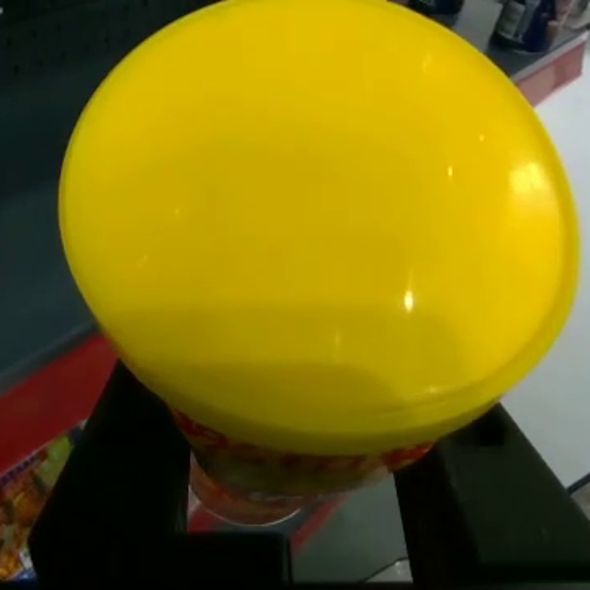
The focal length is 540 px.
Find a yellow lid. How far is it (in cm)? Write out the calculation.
Pixel: (320, 220)
Edges: (61, 226), (576, 226)
Apparent size = 576 - 61 = 515 px
Actual size ≈ 6.3 cm
Distance = focal length · actual size / apparent size = 540 · 6.3 / 515 = 6.6 cm
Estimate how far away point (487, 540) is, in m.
0.067
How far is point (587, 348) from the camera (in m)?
1.566
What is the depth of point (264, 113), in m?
0.067
